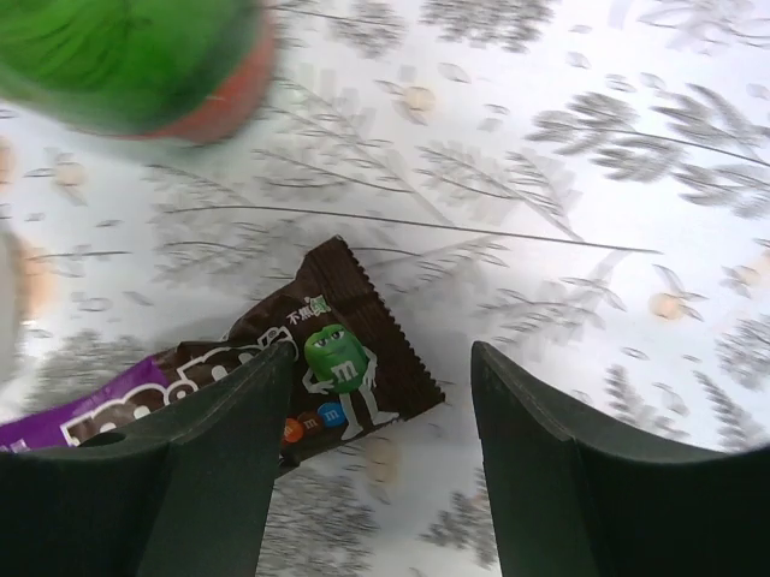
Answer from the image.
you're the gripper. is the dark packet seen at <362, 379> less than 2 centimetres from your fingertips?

yep

